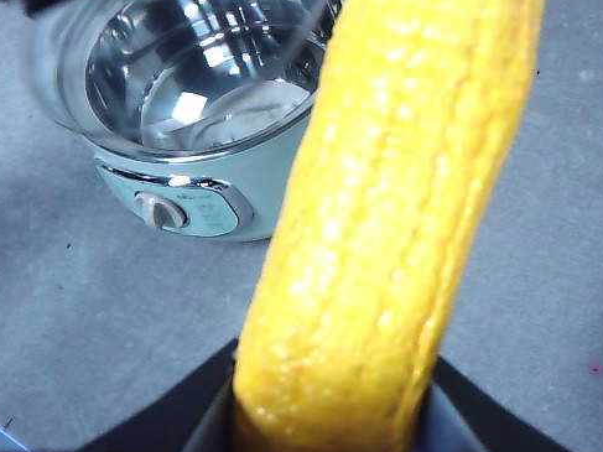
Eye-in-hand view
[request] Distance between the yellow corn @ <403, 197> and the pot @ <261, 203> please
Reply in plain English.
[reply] The Euclidean distance from the yellow corn @ <403, 197> to the pot @ <261, 203> measures 32.7 cm.
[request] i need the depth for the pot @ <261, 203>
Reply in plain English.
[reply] The range from the camera to the pot @ <261, 203> is 41.7 cm.
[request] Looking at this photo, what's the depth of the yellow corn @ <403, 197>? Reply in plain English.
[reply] The z-distance from the camera to the yellow corn @ <403, 197> is 9.4 cm.
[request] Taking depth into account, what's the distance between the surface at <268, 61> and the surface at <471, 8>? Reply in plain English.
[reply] The real-world distance between the surface at <268, 61> and the surface at <471, 8> is approximately 45.8 cm.
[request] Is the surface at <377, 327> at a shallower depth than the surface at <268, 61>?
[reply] Yep
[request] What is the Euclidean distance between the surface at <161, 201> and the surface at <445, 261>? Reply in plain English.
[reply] The distance separating the surface at <161, 201> and the surface at <445, 261> is roughly 33.5 cm.
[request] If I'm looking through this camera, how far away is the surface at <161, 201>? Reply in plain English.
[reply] The camera sees the surface at <161, 201> at a depth of 40.6 cm.
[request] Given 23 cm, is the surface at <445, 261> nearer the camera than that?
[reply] Yep
